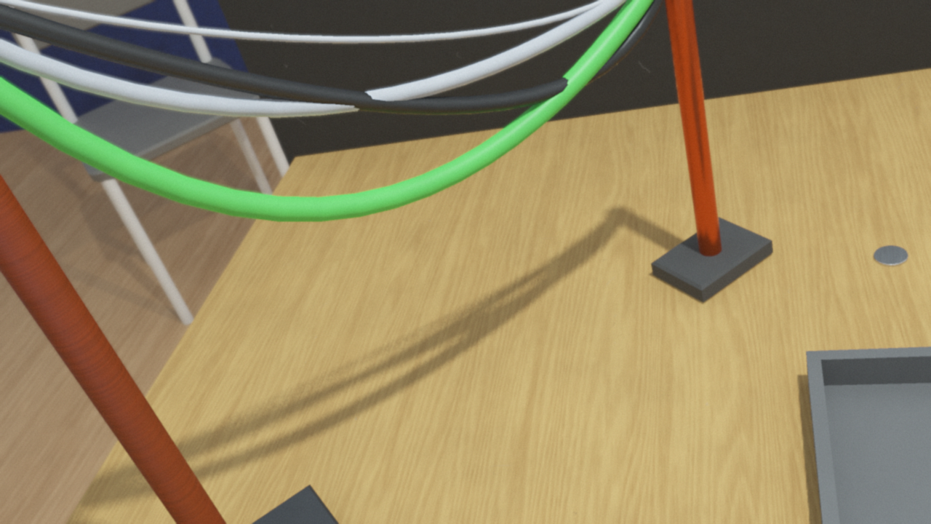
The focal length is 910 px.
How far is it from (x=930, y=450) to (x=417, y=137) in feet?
1.958

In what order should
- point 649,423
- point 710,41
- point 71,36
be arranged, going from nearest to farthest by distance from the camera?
point 71,36 < point 649,423 < point 710,41

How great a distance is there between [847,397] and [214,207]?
1.233ft

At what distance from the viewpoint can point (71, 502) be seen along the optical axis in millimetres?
1874

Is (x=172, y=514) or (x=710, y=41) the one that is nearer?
(x=172, y=514)

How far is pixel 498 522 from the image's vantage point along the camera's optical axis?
1.752 feet

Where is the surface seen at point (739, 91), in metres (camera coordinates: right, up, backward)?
(0.257, 0.160, -0.854)

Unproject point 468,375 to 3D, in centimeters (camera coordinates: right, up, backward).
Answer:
(0.2, -8.0, -64.3)

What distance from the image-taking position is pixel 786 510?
491 millimetres

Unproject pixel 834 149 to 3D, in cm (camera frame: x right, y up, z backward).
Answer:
(30.3, 9.2, -74.6)

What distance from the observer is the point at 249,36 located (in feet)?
1.361

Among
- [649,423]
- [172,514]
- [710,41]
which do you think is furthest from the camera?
[710,41]

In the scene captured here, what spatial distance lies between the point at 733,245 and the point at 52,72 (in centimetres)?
46.6

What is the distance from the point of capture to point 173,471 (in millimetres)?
469

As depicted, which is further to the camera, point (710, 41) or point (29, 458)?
point (29, 458)

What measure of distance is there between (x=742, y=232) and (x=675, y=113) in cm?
22.6

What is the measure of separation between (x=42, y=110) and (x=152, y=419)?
0.163 m

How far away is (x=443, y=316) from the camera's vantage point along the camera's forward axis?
704 mm

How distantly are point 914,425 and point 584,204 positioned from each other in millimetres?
338

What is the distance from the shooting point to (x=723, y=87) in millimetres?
855

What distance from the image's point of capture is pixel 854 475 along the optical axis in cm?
49.3

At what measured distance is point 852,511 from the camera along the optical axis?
0.476 meters
